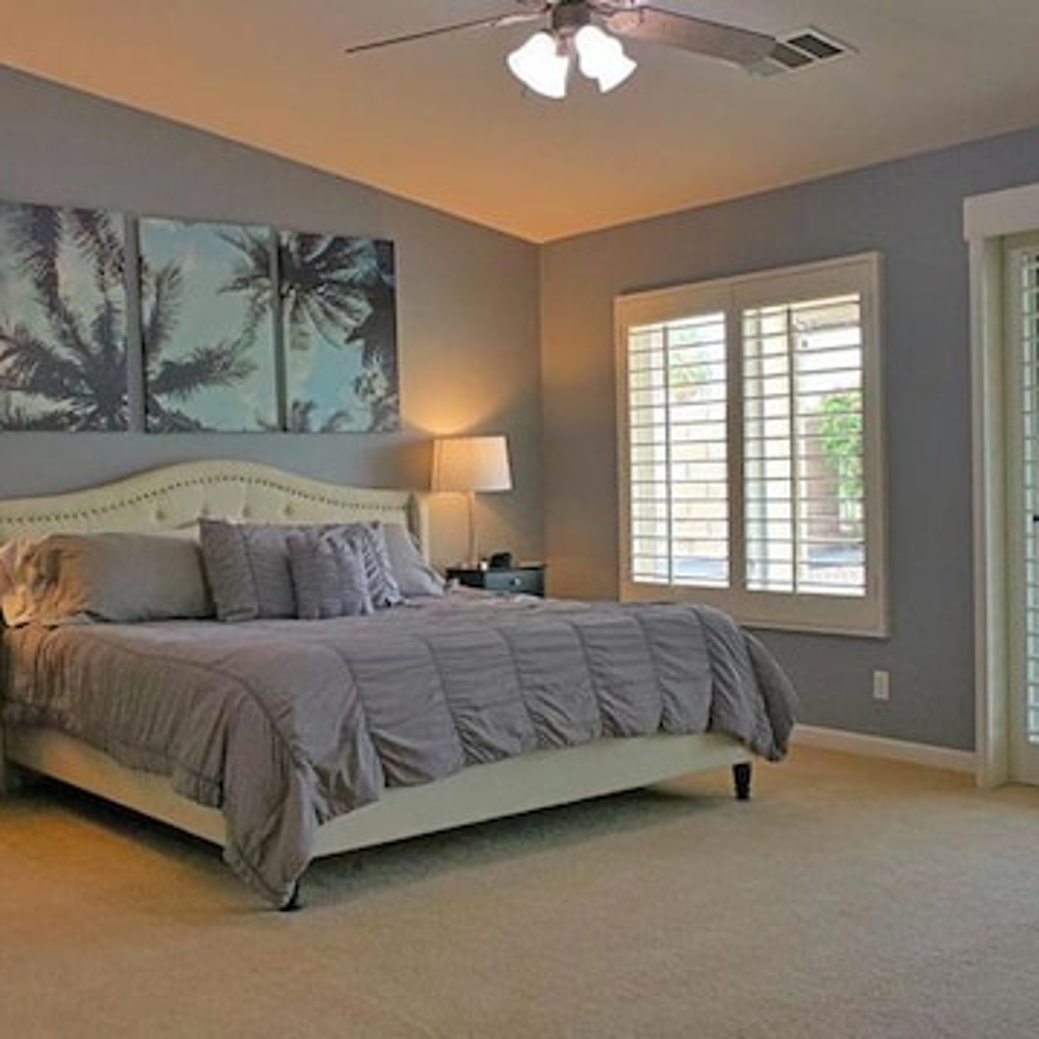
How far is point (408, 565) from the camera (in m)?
6.19
